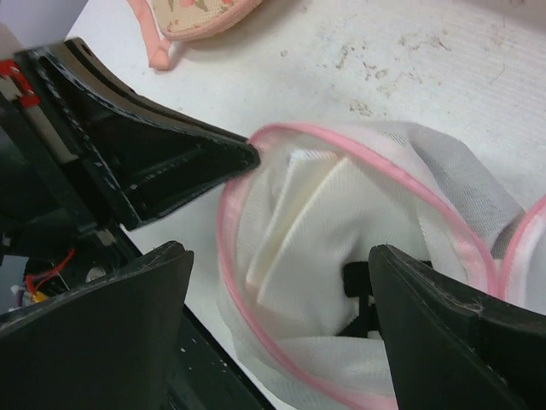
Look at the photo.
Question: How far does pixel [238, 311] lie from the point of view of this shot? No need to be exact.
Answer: roughly 7 inches

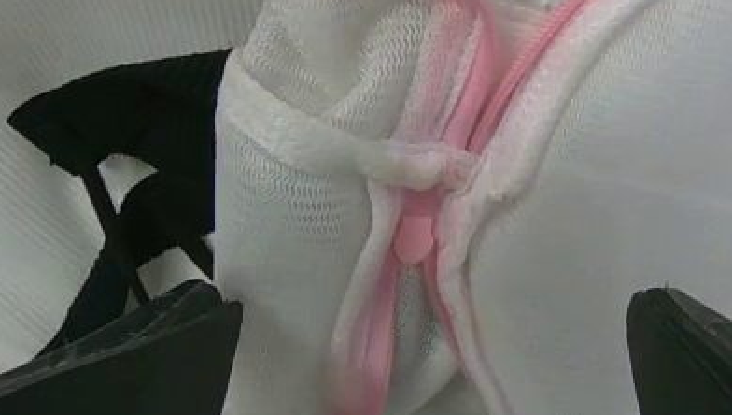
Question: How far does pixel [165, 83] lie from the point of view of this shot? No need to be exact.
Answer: roughly 7 inches

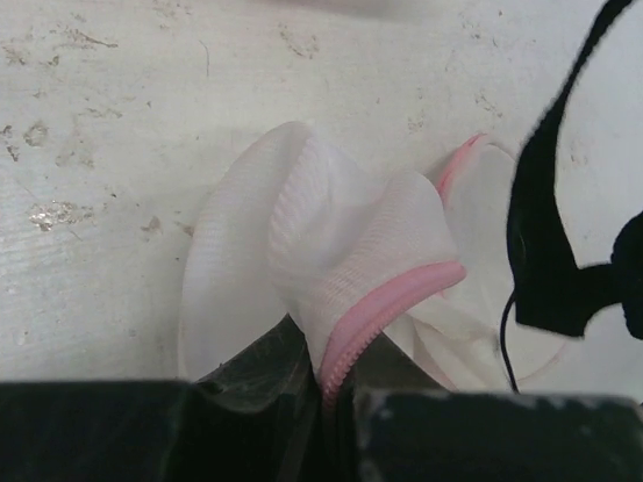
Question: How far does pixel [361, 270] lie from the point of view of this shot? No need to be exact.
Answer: roughly 5 inches

